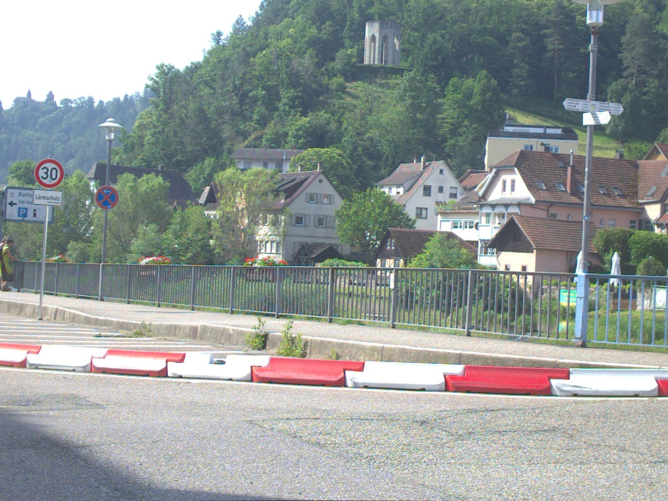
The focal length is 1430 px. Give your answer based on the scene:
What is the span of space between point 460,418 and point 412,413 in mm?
443

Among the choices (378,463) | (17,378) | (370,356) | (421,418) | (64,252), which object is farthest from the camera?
(64,252)

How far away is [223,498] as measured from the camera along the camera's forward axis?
7.83 meters

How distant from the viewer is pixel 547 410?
12.3 metres

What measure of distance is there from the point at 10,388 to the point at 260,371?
2555 mm

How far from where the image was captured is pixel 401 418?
11507 mm

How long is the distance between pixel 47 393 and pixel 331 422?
10.5ft

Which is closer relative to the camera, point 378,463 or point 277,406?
point 378,463

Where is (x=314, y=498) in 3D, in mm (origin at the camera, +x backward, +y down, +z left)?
(-7815, 1344, 107)

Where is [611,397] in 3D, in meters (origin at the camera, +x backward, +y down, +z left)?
(-13.63, 1.39, -2.63)

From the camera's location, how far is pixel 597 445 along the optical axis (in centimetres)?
1010

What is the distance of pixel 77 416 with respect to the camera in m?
11.2

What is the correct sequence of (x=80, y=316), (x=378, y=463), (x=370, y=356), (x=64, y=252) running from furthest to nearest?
1. (x=64, y=252)
2. (x=80, y=316)
3. (x=370, y=356)
4. (x=378, y=463)

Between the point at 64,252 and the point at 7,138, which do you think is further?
the point at 64,252

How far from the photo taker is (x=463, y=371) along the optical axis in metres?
14.0

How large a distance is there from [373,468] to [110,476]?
1632 millimetres

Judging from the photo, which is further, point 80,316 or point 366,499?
point 80,316

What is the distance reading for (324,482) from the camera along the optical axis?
8336 mm

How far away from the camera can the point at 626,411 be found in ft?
40.3

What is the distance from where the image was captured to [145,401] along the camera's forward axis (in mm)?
12468

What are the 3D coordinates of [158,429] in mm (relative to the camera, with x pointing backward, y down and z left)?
(-10485, 1308, 1288)

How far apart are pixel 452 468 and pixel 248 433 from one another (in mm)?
1913

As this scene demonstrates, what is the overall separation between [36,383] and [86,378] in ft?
2.70
